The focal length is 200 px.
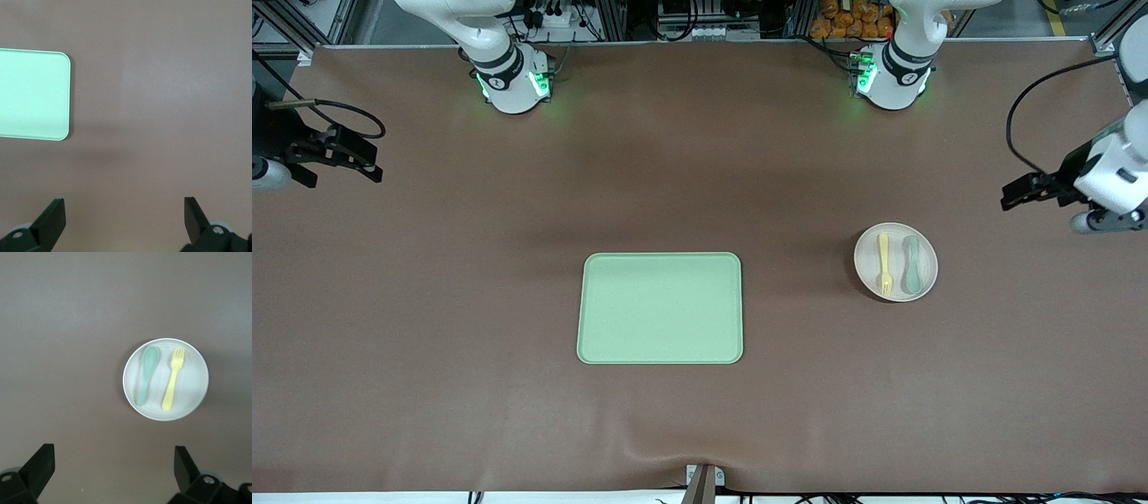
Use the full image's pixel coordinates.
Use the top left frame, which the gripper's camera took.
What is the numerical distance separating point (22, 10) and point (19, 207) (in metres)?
0.615

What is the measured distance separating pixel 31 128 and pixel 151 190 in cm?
42.7

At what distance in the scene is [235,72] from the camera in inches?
22.86

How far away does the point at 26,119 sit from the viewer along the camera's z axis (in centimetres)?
64.7

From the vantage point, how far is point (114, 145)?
25.17 inches

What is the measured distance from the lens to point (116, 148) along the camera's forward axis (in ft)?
2.099

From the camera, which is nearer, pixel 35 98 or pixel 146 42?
pixel 146 42

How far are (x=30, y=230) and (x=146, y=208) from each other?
0.593 metres

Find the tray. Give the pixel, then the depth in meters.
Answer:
(16, 94), 0.639 meters

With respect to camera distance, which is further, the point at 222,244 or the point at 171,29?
the point at 171,29

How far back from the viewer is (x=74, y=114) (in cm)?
63.7

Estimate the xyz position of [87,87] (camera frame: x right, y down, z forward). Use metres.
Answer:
(-0.116, -0.118, 0.622)

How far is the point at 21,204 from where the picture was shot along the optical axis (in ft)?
2.265

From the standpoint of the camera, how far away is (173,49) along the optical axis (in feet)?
1.927

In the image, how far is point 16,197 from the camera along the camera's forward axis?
0.689 metres

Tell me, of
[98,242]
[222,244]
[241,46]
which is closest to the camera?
[222,244]

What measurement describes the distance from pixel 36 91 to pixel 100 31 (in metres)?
0.265

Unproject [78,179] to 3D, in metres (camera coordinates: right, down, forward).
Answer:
(-0.152, 0.172, 0.663)
